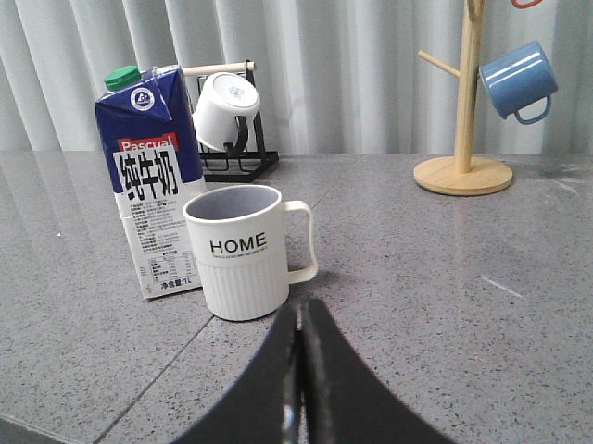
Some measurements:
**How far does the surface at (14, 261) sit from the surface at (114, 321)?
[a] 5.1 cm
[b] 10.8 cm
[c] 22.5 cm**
[c] 22.5 cm

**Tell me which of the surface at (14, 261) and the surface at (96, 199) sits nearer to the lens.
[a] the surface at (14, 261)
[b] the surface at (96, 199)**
[a] the surface at (14, 261)

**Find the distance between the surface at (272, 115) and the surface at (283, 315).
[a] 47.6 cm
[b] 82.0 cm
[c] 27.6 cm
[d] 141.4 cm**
[b] 82.0 cm

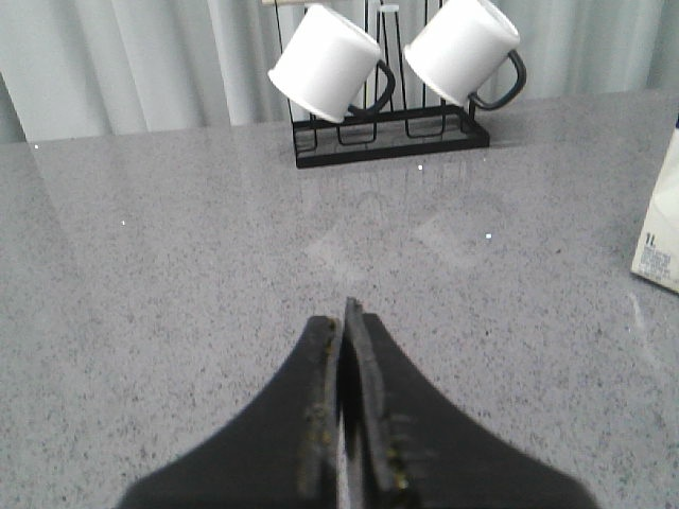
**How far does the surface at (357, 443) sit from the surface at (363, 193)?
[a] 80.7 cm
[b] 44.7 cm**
[b] 44.7 cm

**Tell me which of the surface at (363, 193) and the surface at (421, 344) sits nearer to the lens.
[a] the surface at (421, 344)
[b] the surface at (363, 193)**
[a] the surface at (421, 344)

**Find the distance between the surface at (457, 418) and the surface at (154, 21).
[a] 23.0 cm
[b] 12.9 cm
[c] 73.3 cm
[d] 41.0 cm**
[c] 73.3 cm

